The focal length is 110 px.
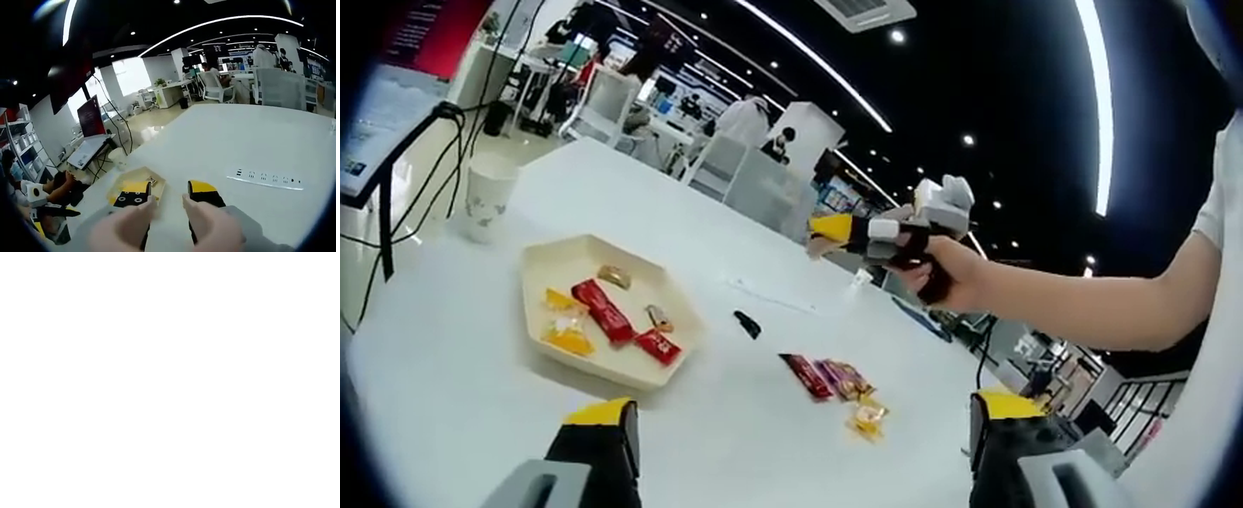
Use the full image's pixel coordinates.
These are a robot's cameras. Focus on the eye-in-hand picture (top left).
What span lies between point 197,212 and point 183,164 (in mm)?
331

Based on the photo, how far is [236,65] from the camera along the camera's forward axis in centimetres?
443.8

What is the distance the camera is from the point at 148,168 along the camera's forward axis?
36.0cm

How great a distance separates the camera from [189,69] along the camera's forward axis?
351.4cm

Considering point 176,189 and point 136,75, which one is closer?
point 176,189

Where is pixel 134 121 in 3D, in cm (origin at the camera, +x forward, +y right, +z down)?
(371.7, -122.3, -28.4)

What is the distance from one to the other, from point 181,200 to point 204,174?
0.357 ft

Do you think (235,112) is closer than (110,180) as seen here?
No

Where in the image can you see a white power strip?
(268, 178)

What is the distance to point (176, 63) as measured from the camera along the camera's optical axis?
5.401m

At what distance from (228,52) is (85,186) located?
322.5cm

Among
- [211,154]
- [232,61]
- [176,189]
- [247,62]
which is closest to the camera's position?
[176,189]

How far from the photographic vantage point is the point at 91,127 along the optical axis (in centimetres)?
57.0

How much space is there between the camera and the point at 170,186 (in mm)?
309

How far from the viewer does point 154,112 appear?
3.979 m

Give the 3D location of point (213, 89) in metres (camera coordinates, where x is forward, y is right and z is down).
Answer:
(1.709, 0.746, -0.699)

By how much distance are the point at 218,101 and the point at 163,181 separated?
5.801 feet

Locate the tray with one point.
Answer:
[157, 184]

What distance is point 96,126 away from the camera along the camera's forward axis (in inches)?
21.59
